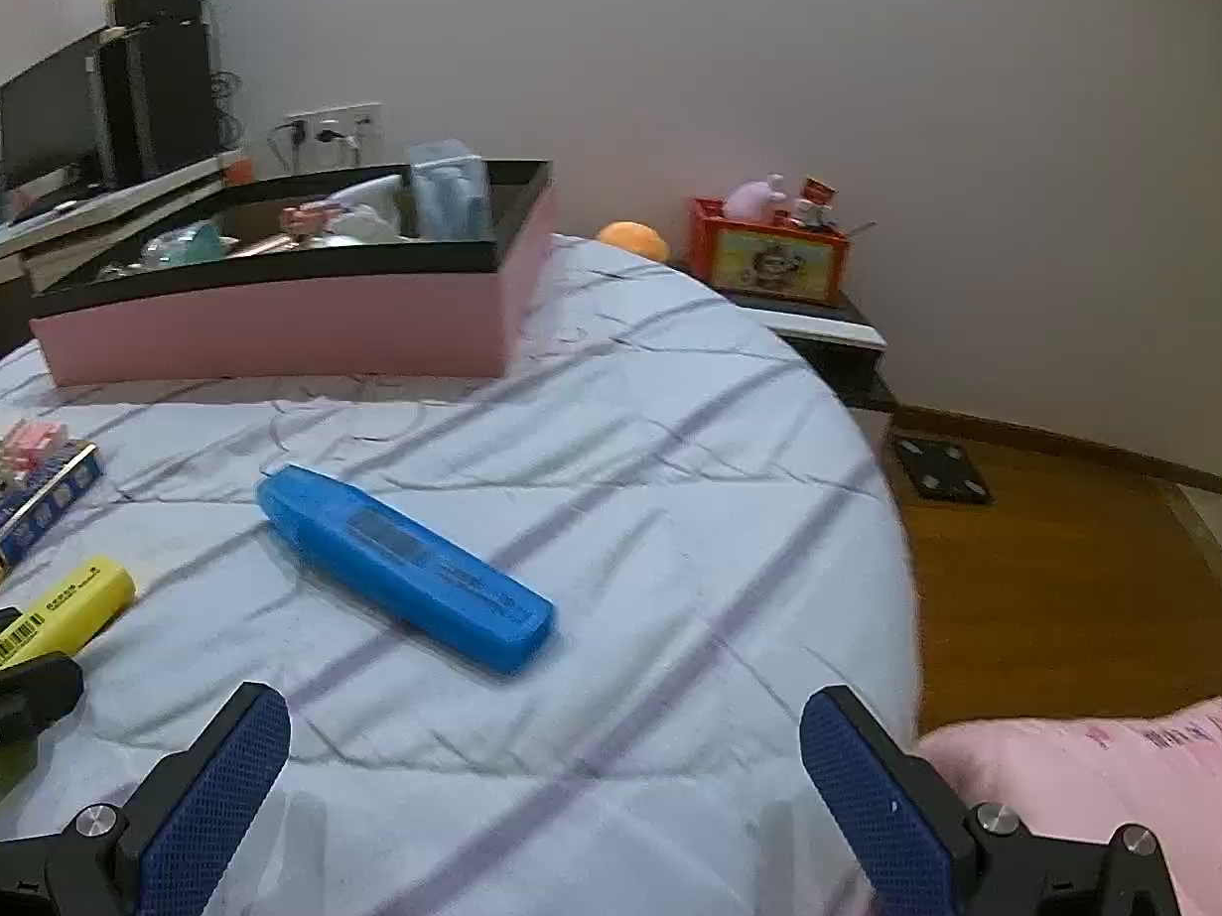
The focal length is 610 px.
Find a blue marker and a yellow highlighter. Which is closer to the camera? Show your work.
Blue marker: pixel (345, 533), depth ≈ 15.8 cm
Yellow highlighter: pixel (75, 609), depth ≈ 13.7 cm
Depths: 13.7 < 15.8
Closer to the camera: yellow highlighter
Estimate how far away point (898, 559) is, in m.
0.17
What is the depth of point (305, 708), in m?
0.13
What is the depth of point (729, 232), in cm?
109.4
